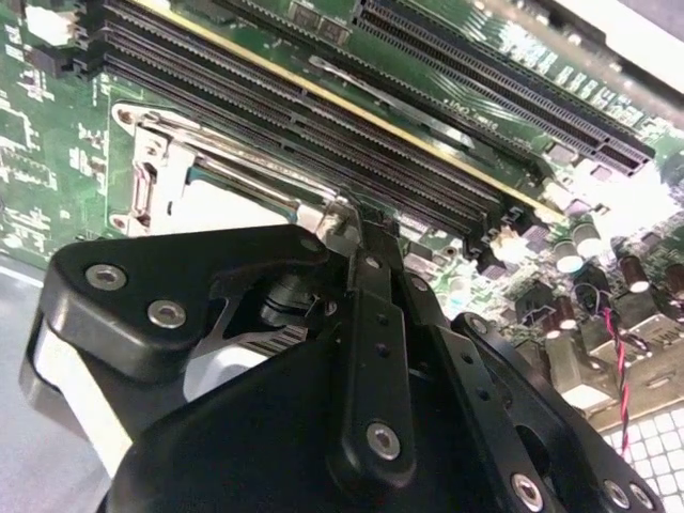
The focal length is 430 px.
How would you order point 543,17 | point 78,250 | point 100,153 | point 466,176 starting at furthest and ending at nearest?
point 100,153 → point 466,176 → point 543,17 → point 78,250

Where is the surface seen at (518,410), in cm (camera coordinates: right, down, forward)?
(4.2, 3.6, 9.8)

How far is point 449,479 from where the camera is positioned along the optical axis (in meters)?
0.069

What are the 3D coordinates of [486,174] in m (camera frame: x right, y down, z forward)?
(0.044, -0.024, 0.128)

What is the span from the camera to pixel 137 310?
0.067m

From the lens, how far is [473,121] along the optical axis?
4.94 inches

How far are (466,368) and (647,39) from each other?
0.209 ft

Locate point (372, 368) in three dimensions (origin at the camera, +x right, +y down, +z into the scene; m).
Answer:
(0.006, 0.020, 0.075)

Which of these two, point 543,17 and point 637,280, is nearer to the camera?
point 543,17

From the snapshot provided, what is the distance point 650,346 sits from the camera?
0.514 feet

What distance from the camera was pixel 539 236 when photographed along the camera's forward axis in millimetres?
128

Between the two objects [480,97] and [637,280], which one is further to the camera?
[637,280]

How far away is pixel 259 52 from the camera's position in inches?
4.55

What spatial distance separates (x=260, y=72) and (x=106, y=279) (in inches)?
3.20

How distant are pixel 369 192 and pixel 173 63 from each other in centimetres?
7.4

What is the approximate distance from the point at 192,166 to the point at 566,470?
13.8cm

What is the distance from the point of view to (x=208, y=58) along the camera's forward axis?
0.124 m

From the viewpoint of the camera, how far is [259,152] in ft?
0.473

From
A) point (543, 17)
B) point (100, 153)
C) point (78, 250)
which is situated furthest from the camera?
point (100, 153)

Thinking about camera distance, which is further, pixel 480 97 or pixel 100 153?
pixel 100 153

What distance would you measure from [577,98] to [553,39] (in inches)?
0.73

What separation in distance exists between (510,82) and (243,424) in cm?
10.0

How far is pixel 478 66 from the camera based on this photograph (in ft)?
0.342
